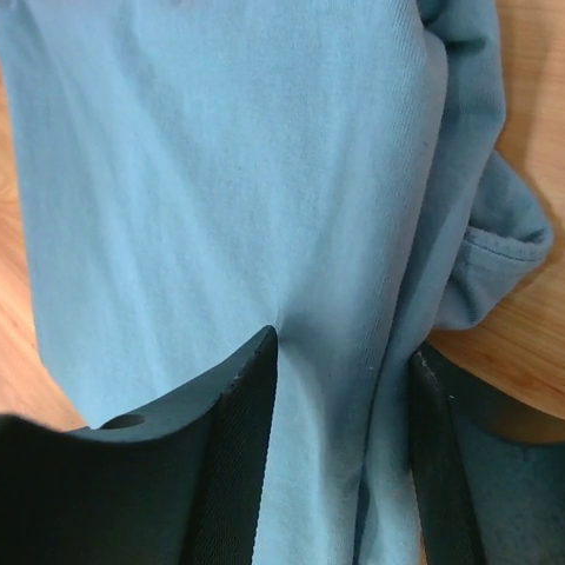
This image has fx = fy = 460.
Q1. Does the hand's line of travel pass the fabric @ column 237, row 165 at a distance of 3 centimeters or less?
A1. no

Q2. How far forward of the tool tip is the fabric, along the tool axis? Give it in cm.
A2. To be level with the fabric, the gripper must still advance 5.0 centimeters.

